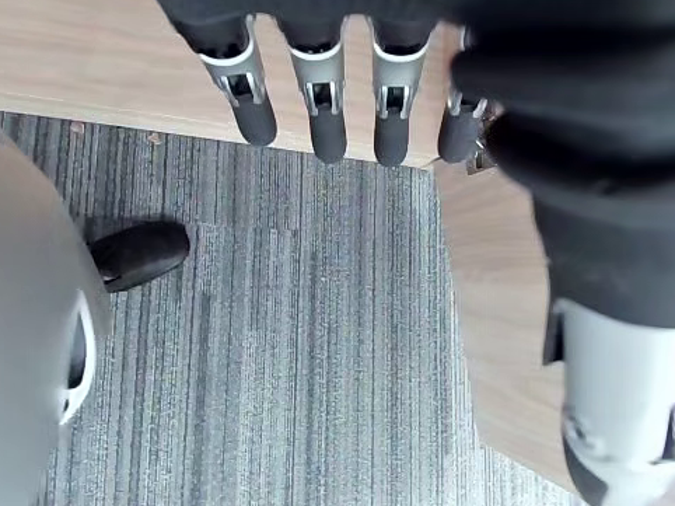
The photo places pixel 88,407 at a depth of 21 in.
The distance from the camera to pixel 496,440 exceeds that to pixel 67,35 by 4 in.
Measured in 3D, the distance from pixel 115,435 to pixel 67,35 is 18 in.
Pixel 503,307 appears at a camera distance of 21 in.
The estimated depth of pixel 115,435 from the camera is 21 in.
From the viewpoint of this photo, pixel 490,289 is 22 in away.
Measured in 3D, the distance from pixel 490,289 to pixel 496,440 is 9 in.
